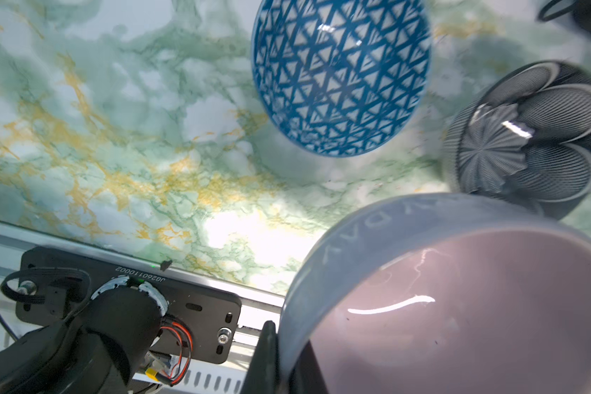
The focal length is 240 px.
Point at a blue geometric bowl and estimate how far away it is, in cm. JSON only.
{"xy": [342, 55], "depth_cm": 19.3}
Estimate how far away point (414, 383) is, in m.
0.119
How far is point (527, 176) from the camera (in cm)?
20.6
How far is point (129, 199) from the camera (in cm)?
21.7
